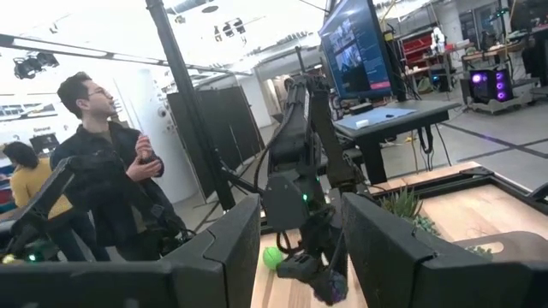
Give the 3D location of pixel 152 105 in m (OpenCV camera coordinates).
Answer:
(-1.819, -0.744, 4.134)

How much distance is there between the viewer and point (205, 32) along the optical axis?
178.15 inches

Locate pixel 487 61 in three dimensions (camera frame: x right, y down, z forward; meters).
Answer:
(3.251, -1.444, 4.217)

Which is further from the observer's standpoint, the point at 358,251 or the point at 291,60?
the point at 291,60

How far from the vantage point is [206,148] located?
818 mm

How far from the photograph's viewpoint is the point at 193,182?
4547mm

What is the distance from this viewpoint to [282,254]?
67.4 cm

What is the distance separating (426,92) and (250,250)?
19.419 ft

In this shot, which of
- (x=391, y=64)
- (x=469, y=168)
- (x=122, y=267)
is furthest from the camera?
(x=391, y=64)

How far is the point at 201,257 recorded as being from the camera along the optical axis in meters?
0.061

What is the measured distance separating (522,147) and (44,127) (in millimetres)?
5699

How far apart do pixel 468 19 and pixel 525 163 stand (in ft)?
10.416

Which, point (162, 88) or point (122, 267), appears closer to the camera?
point (122, 267)

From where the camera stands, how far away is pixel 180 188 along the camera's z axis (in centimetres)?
440.3

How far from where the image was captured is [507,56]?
388.8 cm

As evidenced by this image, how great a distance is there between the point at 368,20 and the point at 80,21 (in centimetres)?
372.6

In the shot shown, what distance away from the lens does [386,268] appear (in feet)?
0.254
